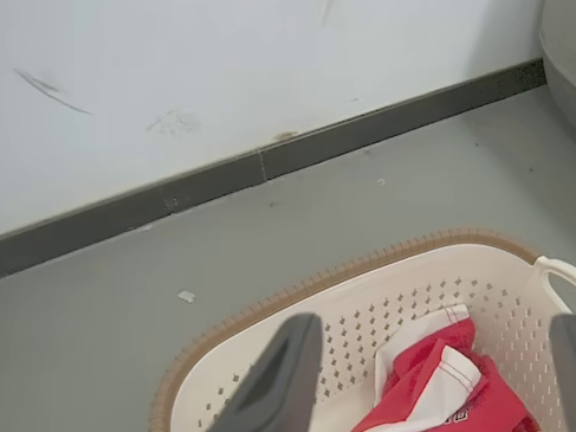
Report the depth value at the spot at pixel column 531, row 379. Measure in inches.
Roughly 16.9 inches
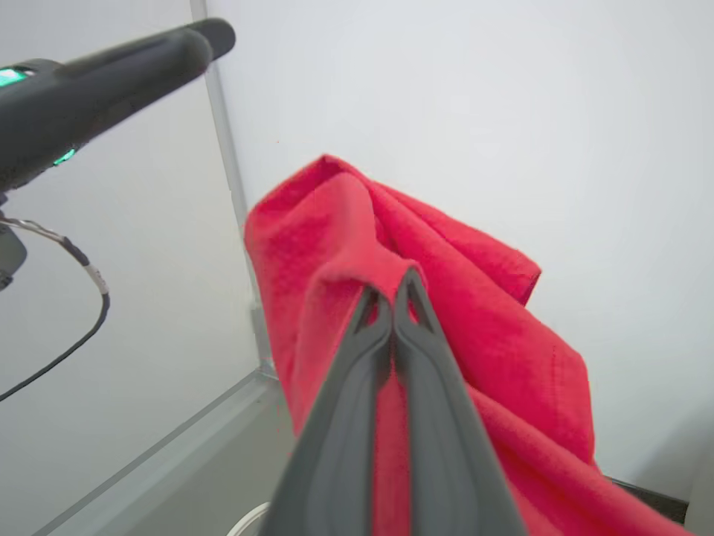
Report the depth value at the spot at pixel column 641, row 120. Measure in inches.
Roughly 15.2 inches
